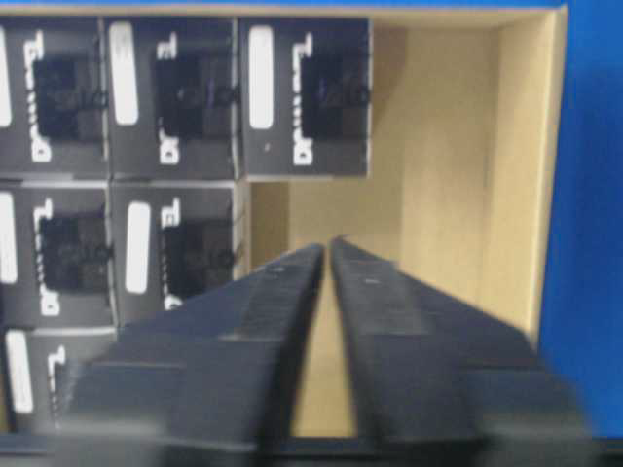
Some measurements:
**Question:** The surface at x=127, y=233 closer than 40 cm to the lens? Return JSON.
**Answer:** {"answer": true}

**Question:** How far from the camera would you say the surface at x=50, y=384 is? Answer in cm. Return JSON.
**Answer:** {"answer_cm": 26.5}

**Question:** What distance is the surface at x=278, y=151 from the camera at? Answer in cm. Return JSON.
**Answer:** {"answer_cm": 24.3}

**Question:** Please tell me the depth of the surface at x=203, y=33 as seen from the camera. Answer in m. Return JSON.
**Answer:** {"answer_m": 0.232}

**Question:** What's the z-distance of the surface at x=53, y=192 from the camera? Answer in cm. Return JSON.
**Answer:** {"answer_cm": 24.6}

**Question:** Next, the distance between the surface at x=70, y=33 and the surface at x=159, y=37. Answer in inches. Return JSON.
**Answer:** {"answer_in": 1.3}

